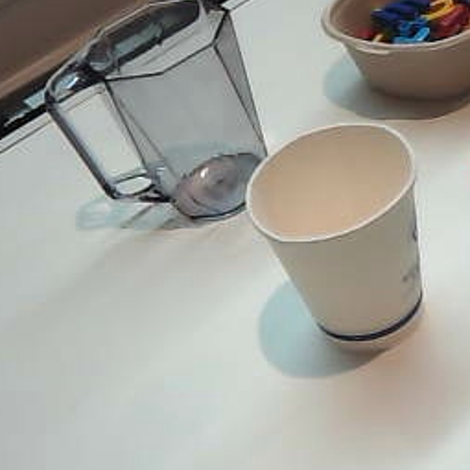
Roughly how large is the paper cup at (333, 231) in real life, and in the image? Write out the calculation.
Real size ≈ 9.8 cm
Opposite edges: (327, 127), (340, 344)
Size in the image = √((340 - 327)² + (344 - 127)²) = 217 px
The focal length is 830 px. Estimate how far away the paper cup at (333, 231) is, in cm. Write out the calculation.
Depth = focal length · real size / size in the image = 830 · 9.8 / 217 = 37.5 cm
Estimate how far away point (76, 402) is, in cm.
41.5
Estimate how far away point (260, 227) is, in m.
0.337
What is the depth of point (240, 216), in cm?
48.4
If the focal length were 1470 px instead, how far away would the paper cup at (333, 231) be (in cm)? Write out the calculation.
Depth = focal length · real size / size in the image = 1470 · 9.8 / 217 = 66.4 cm
